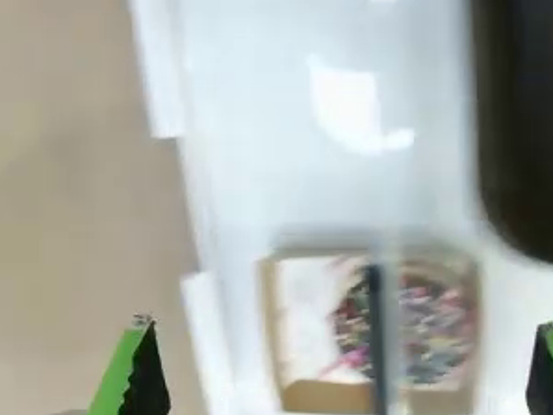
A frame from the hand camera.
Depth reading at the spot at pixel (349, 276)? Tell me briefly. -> Roughly 43.8 cm from the viewpoint.
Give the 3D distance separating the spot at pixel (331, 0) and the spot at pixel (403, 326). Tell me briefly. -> Looks like 20.8 cm.
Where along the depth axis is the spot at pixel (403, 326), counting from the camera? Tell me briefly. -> Close to 42.0 cm.
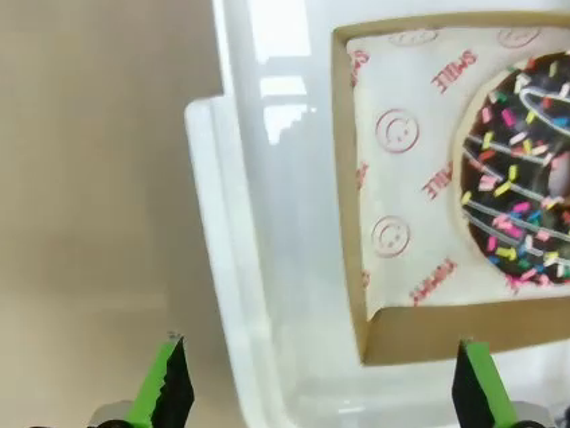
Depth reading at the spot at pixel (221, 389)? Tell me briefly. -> Roughly 24.3 cm from the viewpoint.
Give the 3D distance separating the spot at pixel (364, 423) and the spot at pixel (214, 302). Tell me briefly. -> Looks like 9.4 cm.
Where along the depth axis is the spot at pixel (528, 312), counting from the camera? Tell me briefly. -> Close to 19.7 cm.
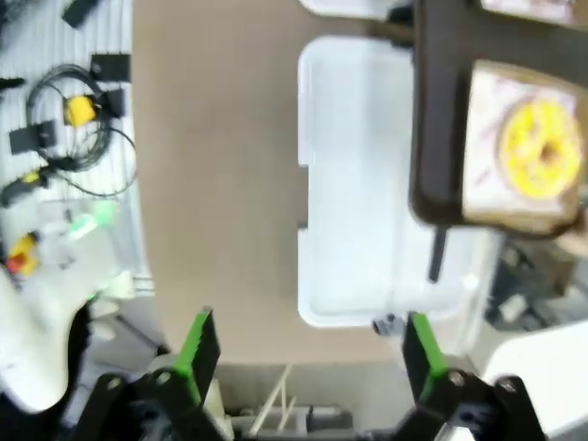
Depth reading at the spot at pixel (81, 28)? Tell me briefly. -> Roughly 53.2 cm from the viewpoint.
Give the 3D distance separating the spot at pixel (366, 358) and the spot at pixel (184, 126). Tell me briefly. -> Looks like 53.4 cm.
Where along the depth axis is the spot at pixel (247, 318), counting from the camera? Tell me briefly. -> Close to 59.2 cm.
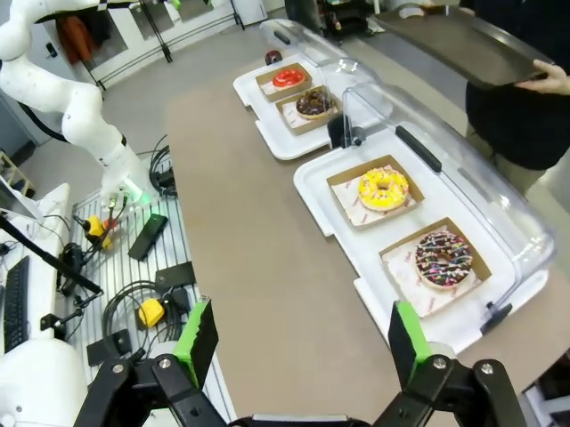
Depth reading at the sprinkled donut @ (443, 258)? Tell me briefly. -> Roughly 45.7 cm from the viewpoint.
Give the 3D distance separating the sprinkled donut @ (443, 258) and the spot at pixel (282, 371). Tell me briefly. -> Looks like 30.5 cm.
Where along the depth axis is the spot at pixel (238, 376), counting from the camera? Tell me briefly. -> Close to 47.2 cm.
